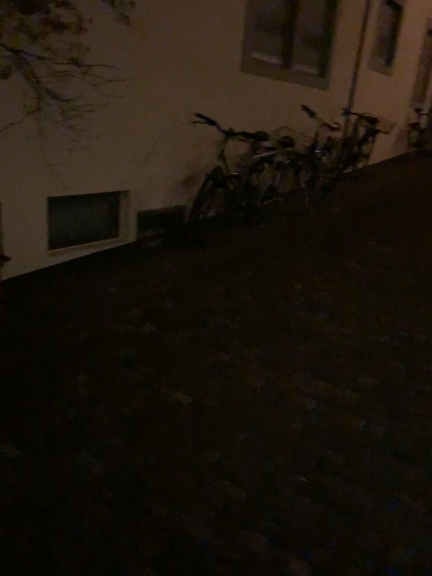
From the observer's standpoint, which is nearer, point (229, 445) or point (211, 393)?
point (229, 445)

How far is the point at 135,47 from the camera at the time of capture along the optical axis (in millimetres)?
3432

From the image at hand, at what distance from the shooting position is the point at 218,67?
4367 mm

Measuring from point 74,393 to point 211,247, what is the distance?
2295mm

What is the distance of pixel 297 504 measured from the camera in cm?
170

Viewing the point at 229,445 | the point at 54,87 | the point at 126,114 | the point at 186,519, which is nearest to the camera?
the point at 186,519

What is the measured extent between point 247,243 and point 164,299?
145 centimetres

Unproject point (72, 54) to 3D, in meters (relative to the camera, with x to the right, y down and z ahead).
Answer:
(-0.86, -1.37, 2.88)

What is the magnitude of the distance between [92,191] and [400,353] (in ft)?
7.94

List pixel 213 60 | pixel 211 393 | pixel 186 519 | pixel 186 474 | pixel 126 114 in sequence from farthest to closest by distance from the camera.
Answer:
pixel 213 60 > pixel 126 114 > pixel 211 393 > pixel 186 474 > pixel 186 519

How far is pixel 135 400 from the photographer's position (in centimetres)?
227

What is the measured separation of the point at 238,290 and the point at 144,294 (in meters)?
0.68

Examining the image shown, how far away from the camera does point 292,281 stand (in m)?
3.66

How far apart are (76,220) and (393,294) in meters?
2.43

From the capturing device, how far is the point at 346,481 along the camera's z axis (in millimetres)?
1810

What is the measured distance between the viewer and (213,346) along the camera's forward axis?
2740 millimetres

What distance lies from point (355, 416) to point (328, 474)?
407 mm

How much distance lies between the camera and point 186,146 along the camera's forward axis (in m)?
4.31

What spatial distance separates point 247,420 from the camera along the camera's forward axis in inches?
84.1

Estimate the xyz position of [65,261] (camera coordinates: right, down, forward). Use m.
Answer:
(-1.14, -0.16, 3.64)

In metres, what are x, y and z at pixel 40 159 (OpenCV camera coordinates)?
(-1.15, -0.80, 3.13)

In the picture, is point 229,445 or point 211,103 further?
point 211,103
